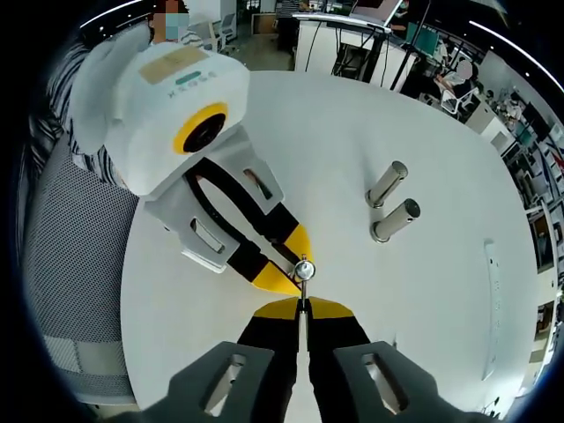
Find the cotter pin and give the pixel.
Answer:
(304, 287)

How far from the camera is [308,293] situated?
16.5 centimetres

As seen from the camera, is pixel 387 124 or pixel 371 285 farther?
pixel 387 124

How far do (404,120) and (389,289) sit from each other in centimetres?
34.9

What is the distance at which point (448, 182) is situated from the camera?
24.9cm

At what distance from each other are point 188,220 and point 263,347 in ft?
0.265

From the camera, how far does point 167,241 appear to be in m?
0.171

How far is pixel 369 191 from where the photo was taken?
0.212 meters

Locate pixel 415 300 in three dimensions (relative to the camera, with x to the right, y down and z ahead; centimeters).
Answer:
(14.0, 9.7, 16.4)

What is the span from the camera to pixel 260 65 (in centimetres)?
193.3

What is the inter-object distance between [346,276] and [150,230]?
22.9 cm

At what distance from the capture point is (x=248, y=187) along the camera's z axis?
122 millimetres

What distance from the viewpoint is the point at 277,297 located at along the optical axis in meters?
0.161

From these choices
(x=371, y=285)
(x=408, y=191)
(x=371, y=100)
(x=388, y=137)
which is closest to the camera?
(x=371, y=285)

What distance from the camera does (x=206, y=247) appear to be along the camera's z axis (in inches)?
4.07

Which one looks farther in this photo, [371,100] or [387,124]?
[371,100]

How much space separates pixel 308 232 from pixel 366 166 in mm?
129

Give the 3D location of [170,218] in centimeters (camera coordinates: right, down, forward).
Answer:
(-7.2, 0.2, 9.2)
